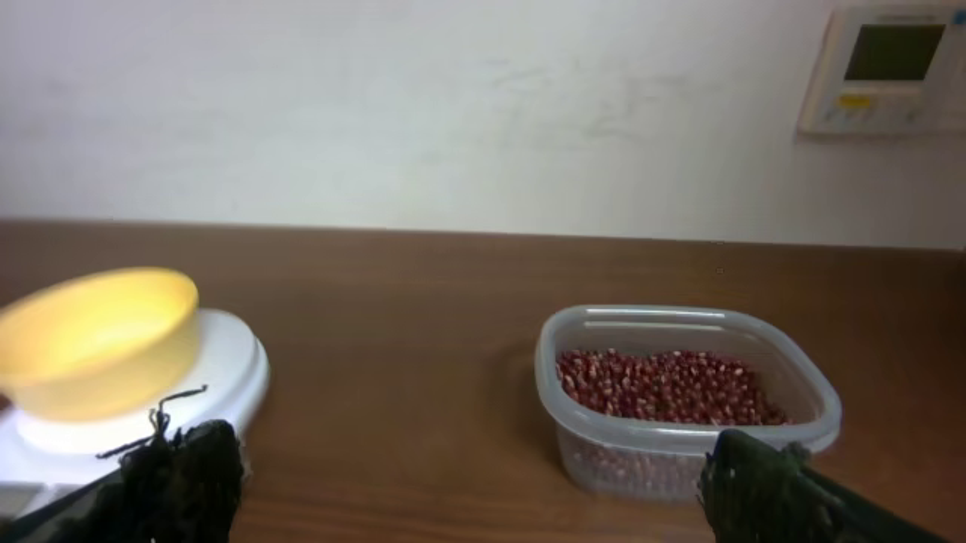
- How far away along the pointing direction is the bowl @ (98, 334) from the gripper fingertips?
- About 228 millimeters, forward only.
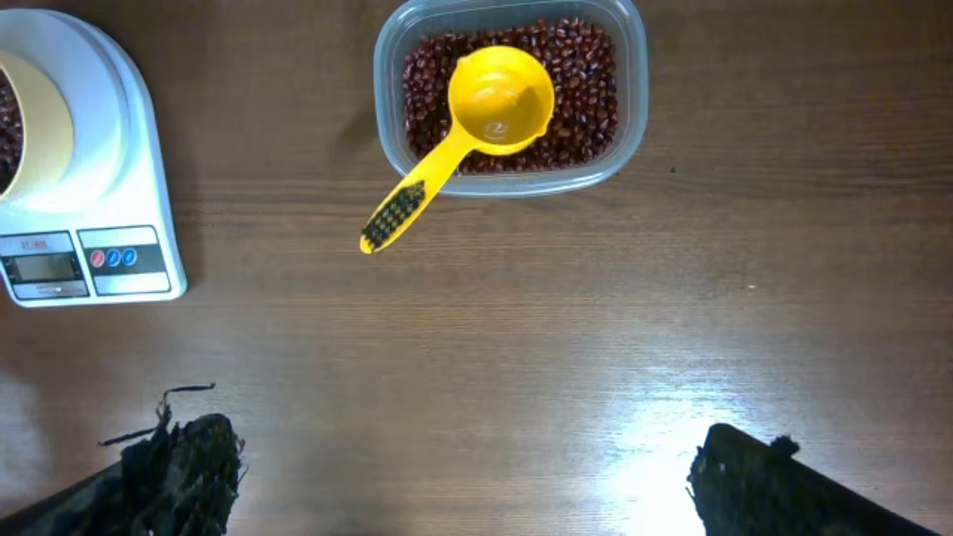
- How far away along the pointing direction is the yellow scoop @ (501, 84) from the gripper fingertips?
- About 251 millimeters, forward only.
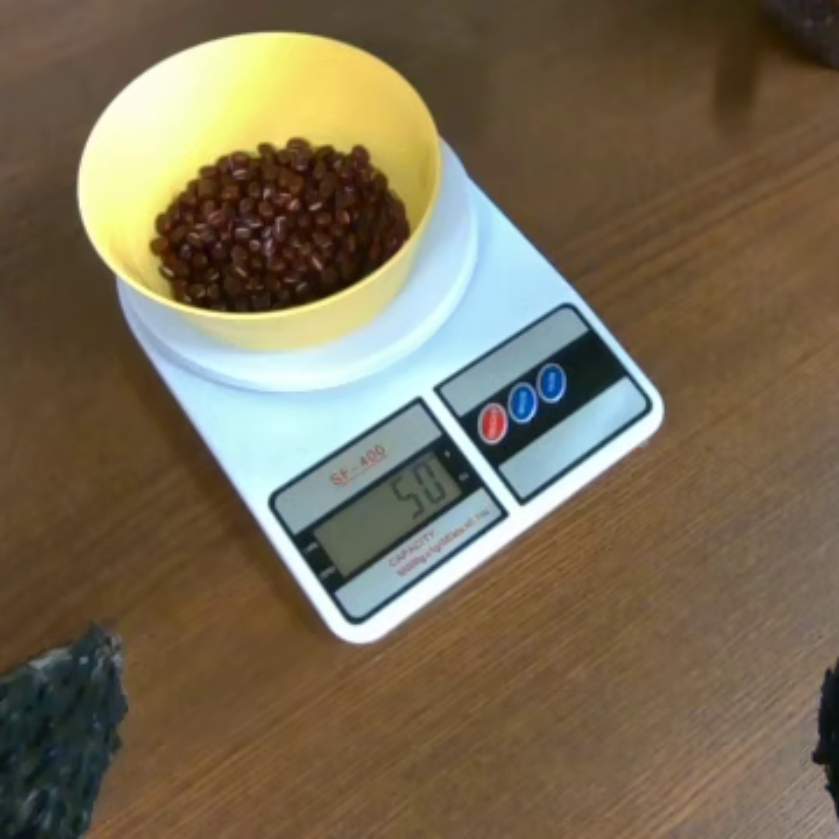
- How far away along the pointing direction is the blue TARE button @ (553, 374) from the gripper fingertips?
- About 205 millimeters, forward only.
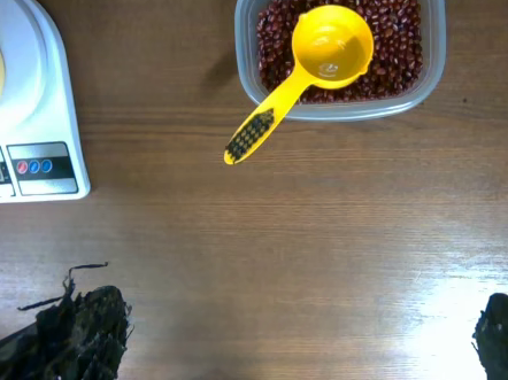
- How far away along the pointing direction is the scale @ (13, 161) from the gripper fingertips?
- About 283 millimeters, forward only.
